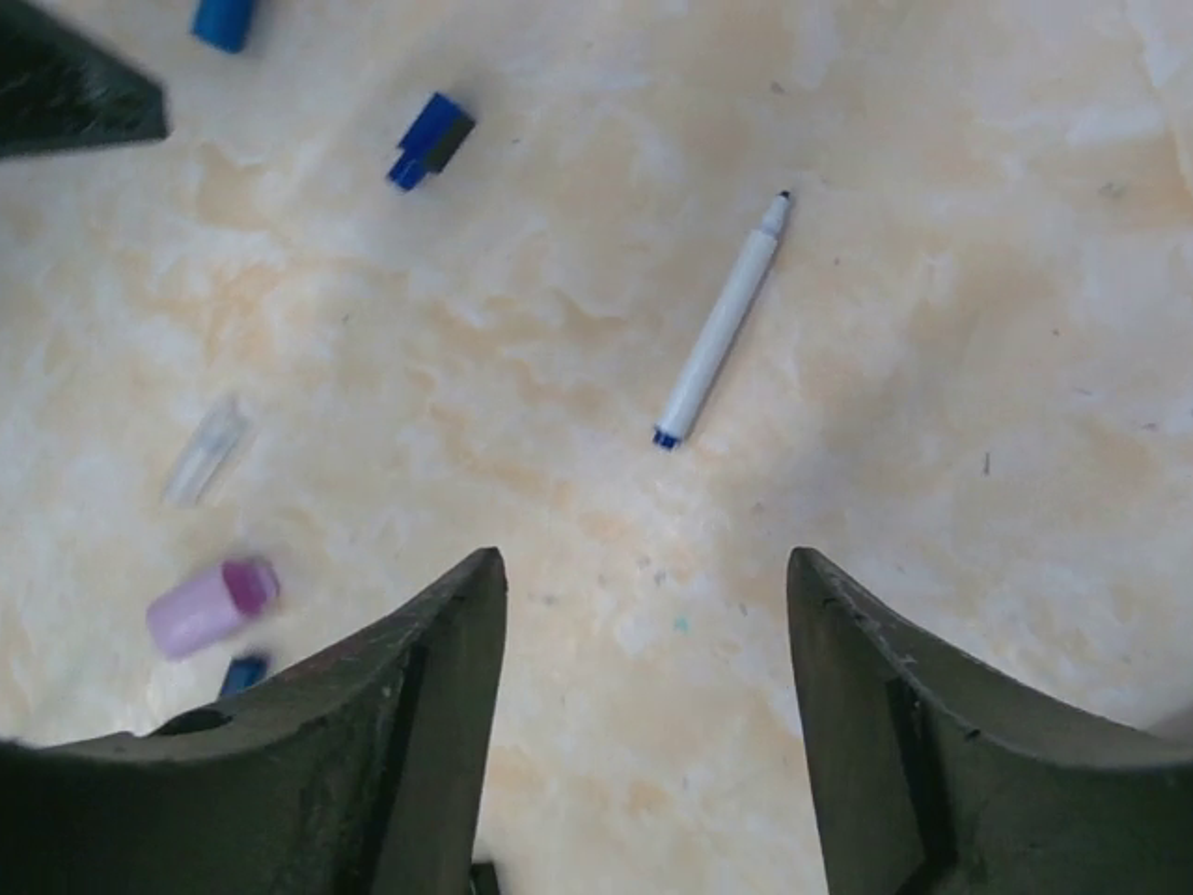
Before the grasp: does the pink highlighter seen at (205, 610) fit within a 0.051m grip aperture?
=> Yes.
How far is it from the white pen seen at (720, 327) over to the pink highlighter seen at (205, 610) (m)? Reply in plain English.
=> The distance from the white pen seen at (720, 327) to the pink highlighter seen at (205, 610) is 0.203m.
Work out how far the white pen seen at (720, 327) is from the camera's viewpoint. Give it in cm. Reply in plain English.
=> From the lens, the white pen seen at (720, 327) is about 24.7cm away.
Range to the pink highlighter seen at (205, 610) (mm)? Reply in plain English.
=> From the lens, the pink highlighter seen at (205, 610) is about 280mm away.
